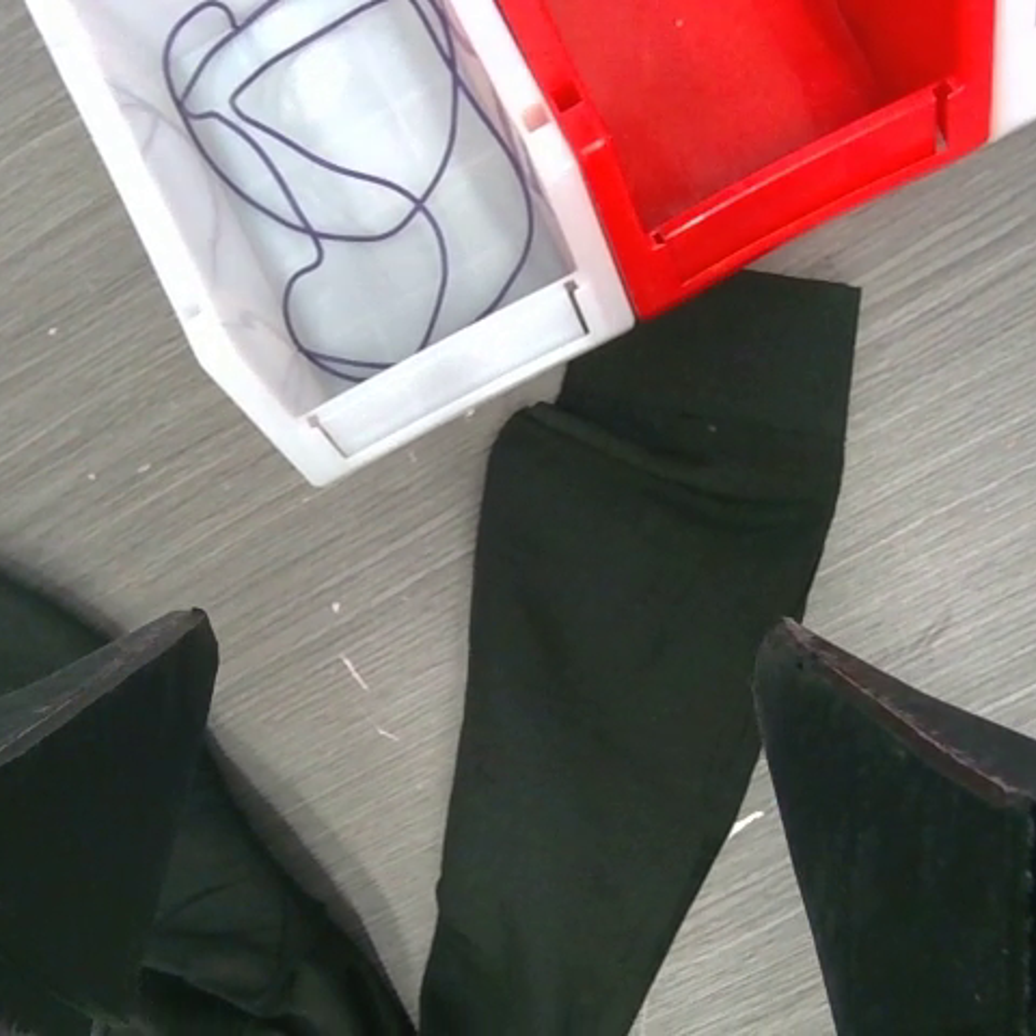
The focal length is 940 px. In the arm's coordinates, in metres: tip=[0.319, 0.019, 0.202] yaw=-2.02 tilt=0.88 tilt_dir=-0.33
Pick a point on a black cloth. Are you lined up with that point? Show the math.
Black cloth: pixel (665, 480)
Where the gripper would land if lowered vertically: (561, 580)
Gap right in the picture ≈ 0.036 m
Gap up in the picture ≈ 0.035 m
Picture right, in the arm's axes = (cos(yaw), sin(yaw)) = (cos(-2.02), sin(-2.02)) = (-0.434, -0.901)
Picture up, in the arm's axes = (-sin(yaw), cos(yaw)) = (0.901, -0.434)
Move = gap right × picture right + gap up × picture up = 0.036 × (-0.434, -0.901) + 0.035 × (0.901, -0.434) = (0.016, -0.048) m
Target = tip + move = (0.319, 0.019) + (0.016, -0.048) = (0.335, -0.029) m
Length of the move = √(0.016² + (-0.048)²) = 0.051 m
Lined up (within 0.02 m)? 0.051 ≥ 0.02, so no
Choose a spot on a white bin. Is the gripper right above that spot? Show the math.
White bin: pixel (225, 253)
Where the gripper would land if lowered vertically: (561, 580)
Gap right in the picture ≈ -0.107 m
Gap up in the picture ≈ 0.109 m
Picture right, in the arm's axes = (cos(yaw), sin(yaw)) = (cos(-2.02), sin(-2.02)) = (-0.434, -0.901)
Picture up, in the arm's axes = (-sin(yaw), cos(yaw)) = (0.901, -0.434)
Move = gap right × picture right + gap up × picture up = -0.107 × (-0.434, -0.901) + 0.109 × (0.901, -0.434) = (0.145, 0.049) m
Target = tip + move = (0.319, 0.019) + (0.145, 0.049) = (0.464, 0.068) m
Length of the move = √(0.145² + 0.049²) = 0.153 m
Lined up (within 0.02 m)? 0.153 ≥ 0.02, so no
